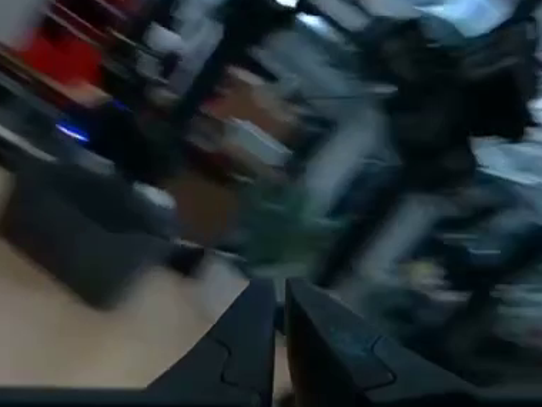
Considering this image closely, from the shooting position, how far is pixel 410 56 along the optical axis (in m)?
0.413

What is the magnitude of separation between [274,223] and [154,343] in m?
0.242

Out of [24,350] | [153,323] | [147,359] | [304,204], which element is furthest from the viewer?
[304,204]

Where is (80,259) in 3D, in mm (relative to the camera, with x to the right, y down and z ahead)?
(-205, 60, 481)

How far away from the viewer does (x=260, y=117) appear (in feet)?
7.383

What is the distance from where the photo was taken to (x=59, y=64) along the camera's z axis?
1.929 meters

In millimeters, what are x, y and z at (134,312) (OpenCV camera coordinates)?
(-164, 130, 542)

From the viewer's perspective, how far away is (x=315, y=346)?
0.079 m

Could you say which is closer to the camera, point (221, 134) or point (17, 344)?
point (17, 344)

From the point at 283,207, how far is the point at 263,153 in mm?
1495

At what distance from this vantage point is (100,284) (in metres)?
0.483

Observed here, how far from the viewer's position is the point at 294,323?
0.092 meters

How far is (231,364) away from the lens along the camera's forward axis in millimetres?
63

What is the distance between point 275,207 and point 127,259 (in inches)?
9.75

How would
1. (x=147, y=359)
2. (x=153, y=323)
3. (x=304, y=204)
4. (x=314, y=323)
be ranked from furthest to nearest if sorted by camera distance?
(x=304, y=204) > (x=153, y=323) > (x=147, y=359) > (x=314, y=323)

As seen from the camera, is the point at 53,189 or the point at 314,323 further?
the point at 53,189

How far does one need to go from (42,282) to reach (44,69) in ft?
5.653

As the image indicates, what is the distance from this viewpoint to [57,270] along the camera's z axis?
0.486 meters

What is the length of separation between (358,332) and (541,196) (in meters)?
3.262

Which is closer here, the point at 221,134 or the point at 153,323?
the point at 153,323

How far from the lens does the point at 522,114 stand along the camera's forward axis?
1.379 ft

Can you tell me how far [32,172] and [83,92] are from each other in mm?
1696

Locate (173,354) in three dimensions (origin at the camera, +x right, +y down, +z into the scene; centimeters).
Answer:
(-11.1, 17.1, 51.1)
